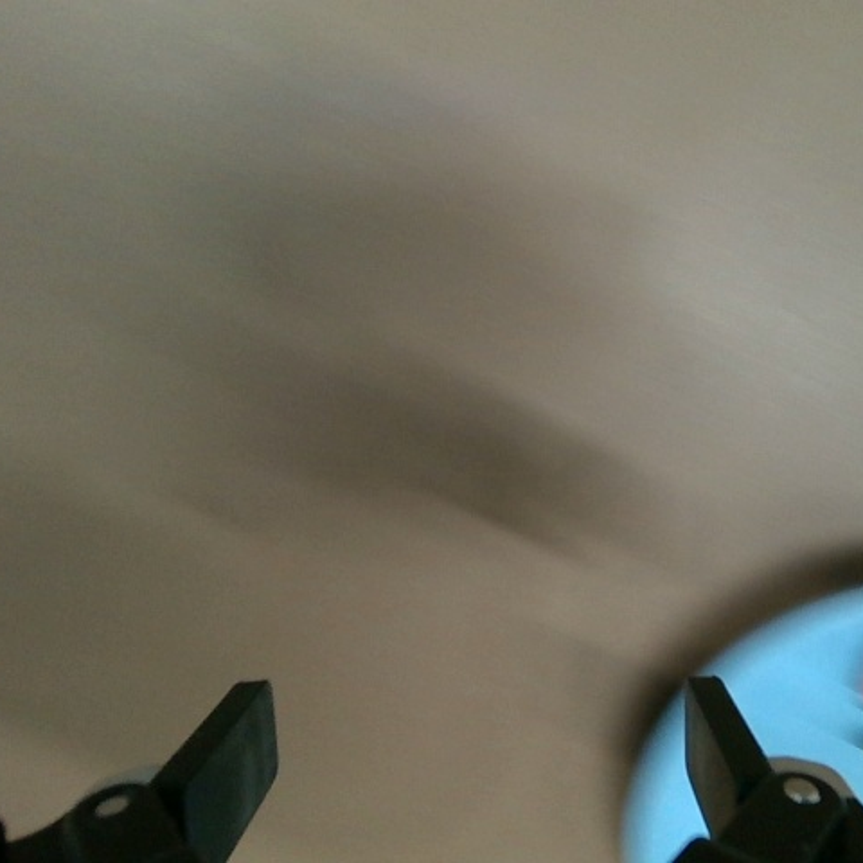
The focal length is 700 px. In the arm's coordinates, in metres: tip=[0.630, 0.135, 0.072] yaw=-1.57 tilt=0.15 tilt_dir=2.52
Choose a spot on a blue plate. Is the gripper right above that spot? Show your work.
Blue plate: pixel (797, 678)
Where the gripper would land: (512, 555)
Error right in the image ≈ 0.098 m
Error up in the image ≈ -0.042 m
Image right, in the arm's axes = (cos(yaw), sin(yaw)) = (cos(-1.57), sin(-1.57)) = (0.001, -1.000)
Image up, in the arm's axes = (-sin(yaw), cos(yaw)) = (1.000, 0.001)
Move = error right × image right + error up × image up = 0.098 × (0.001, -1.000) + (-0.042) × (1.000, 0.001) = (-0.042, -0.098) m
Goal = tip + move = (0.630, 0.135) + (-0.042, -0.098) = (0.588, 0.037) m
Length of the move = √((-0.042)² + (-0.098)²) = 0.107 m
Lined up (within 0.02 m)? 0.107 ≥ 0.02, so no
